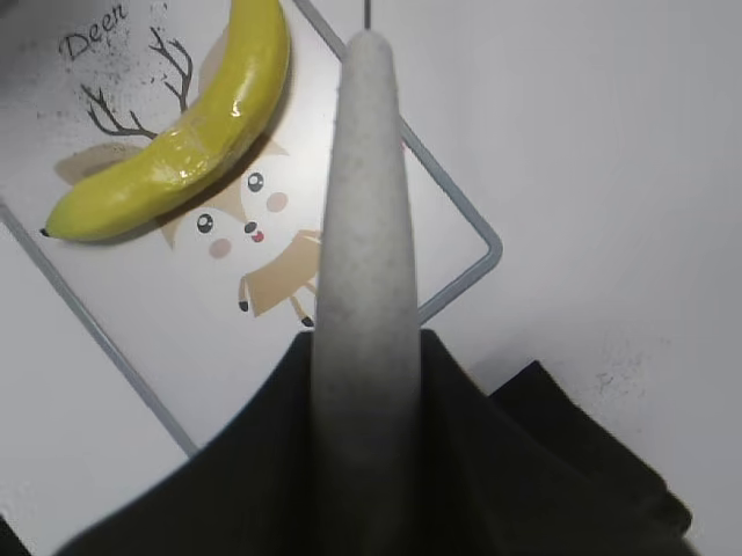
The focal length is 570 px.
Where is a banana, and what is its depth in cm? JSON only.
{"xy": [215, 132], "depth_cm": 30.5}
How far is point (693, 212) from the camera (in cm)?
32.2
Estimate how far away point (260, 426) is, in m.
0.082
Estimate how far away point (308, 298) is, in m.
0.335
